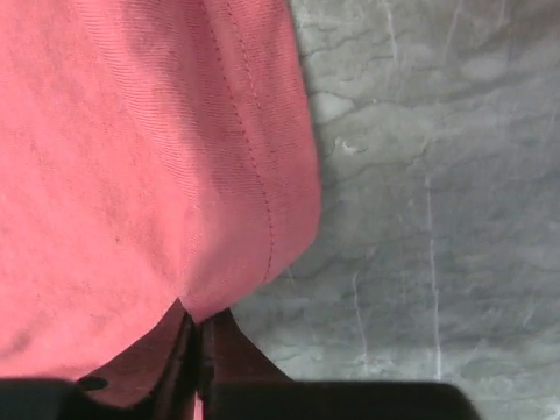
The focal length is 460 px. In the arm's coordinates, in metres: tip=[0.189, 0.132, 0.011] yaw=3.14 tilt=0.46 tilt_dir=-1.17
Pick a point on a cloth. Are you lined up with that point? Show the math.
Cloth: pixel (76, 147)
Where the gripper would land: (204, 296)
Offset right in the picture ≈ -0.038 m
Offset up in the picture ≈ 0.049 m
Picture right, in the arm's axes = (cos(yaw), sin(yaw)) = (cos(3.14), sin(3.14)) = (-1.000, 0.002)
Picture up, in the arm's axes = (-sin(yaw), cos(yaw)) = (-0.002, -1.000)
Move = offset right × picture right + offset up × picture up = -0.038 × (-1.000, 0.002) + 0.049 × (-0.002, -1.000) = (0.038, -0.049) m
Goal = tip + move = (0.189, 0.132) + (0.038, -0.049) = (0.227, 0.083) m
Length of the move = √(0.038² + (-0.049)²) = 0.062 m
Lined up (within 0.02 m)? 0.062 ≥ 0.02, so no
